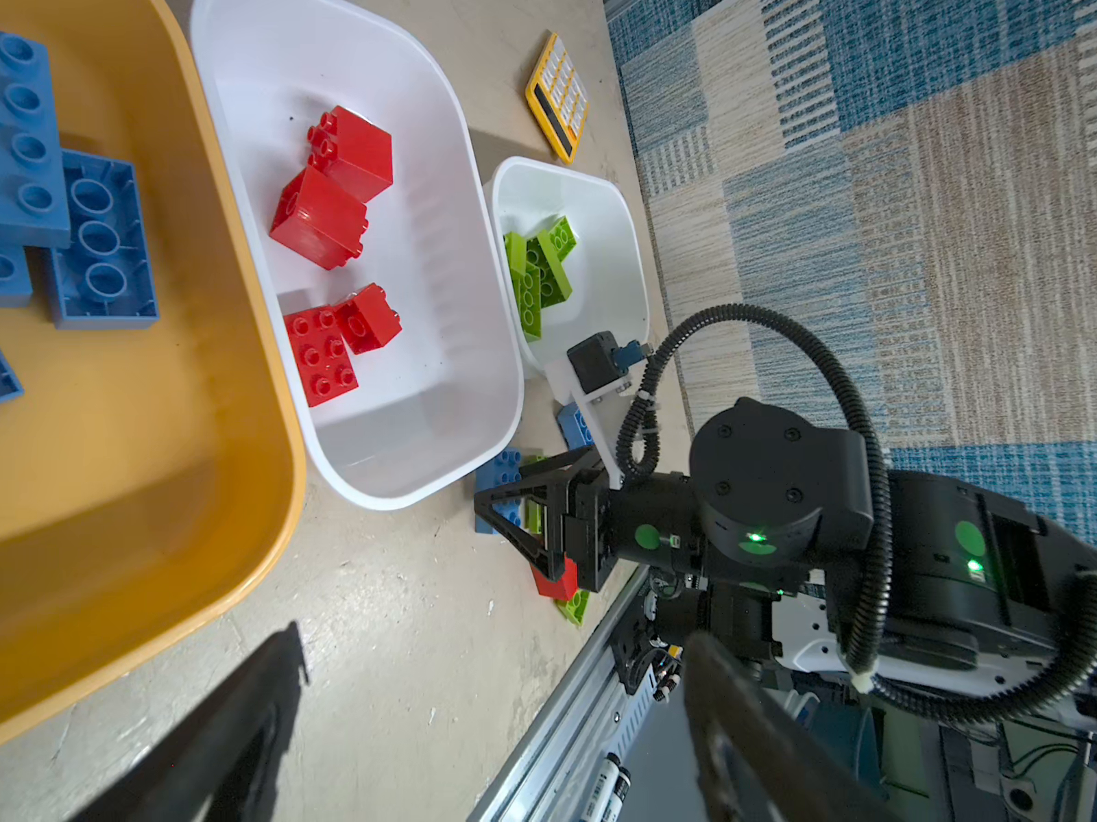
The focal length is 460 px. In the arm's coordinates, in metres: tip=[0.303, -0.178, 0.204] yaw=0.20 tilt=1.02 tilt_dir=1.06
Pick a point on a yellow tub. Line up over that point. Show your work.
Yellow tub: at (74, 520)
Going straight down, the gripper lands at: (251, 596)
Error right in the picture ~ -0.050 m
Error up in the picture ~ 0.027 m
Picture right, in the arm's axes = (cos(yaw), sin(yaw)) = (cos(0.20), sin(0.20)) = (0.980, 0.199)
Picture up, in the arm's axes = (-sin(yaw), cos(yaw)) = (-0.199, 0.980)
Move = error right * picture right + error up * picture up = -0.050 * (0.980, 0.199) + 0.027 * (-0.199, 0.980) = (-0.054, 0.017) m
New position = tip + move = (0.303, -0.178) + (-0.054, 0.017) = (0.249, -0.161) m
Distance to move = sqrt((-0.054)**2 + 0.017**2) = 0.057 m
Lined up to begin with (within 0.02 m)? 0.057 >= 0.02, so no
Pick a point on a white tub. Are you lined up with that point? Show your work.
White tub: at (288, 58)
Going straight down, the gripper lands at: (251, 596)
Error right in the picture ~ 0.001 m
Error up in the picture ~ 0.261 m
Picture right, in the arm's axes = (cos(yaw), sin(yaw)) = (cos(0.20), sin(0.20)) = (0.980, 0.199)
Picture up, in the arm's axes = (-sin(yaw), cos(yaw)) = (-0.199, 0.980)
Move = error right * picture right + error up * picture up = 0.001 * (0.980, 0.199) + 0.261 * (-0.199, 0.980) = (-0.051, 0.256) m
New position = tip + move = (0.303, -0.178) + (-0.051, 0.256) = (0.252, 0.078) m
Distance to move = sqrt((-0.051)**2 + 0.256**2) = 0.261 m
Lined up (within 0.02 m)? 0.261 >= 0.02, so no
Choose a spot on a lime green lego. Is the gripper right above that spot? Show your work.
Lime green lego: at (526, 281)
Going straight down, the gripper lands at: (251, 596)
Error right in the picture ~ 0.224 m
Error up in the picture ~ 0.221 m
Picture right, in the arm's axes = (cos(yaw), sin(yaw)) = (cos(0.20), sin(0.20)) = (0.980, 0.199)
Picture up, in the arm's axes = (-sin(yaw), cos(yaw)) = (-0.199, 0.980)
Move = error right * picture right + error up * picture up = 0.224 * (0.980, 0.199) + 0.221 * (-0.199, 0.980) = (0.176, 0.261) m
New position = tip + move = (0.303, -0.178) + (0.176, 0.261) = (0.479, 0.083) m
Distance to move = sqrt(0.176**2 + 0.261**2) = 0.315 m
Lined up (within 0.02 m)? 0.315 >= 0.02, so no
